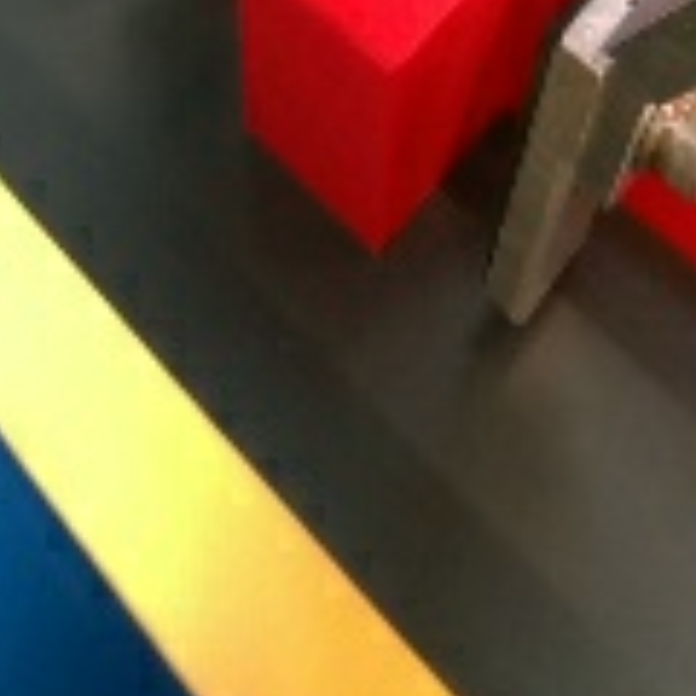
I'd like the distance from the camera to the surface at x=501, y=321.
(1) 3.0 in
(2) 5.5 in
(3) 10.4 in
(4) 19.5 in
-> (2) 5.5 in
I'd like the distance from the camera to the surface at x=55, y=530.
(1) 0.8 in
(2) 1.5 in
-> (2) 1.5 in
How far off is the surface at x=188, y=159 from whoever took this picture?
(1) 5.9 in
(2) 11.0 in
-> (1) 5.9 in
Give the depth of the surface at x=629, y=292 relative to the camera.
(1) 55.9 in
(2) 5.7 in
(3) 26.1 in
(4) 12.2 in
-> (2) 5.7 in
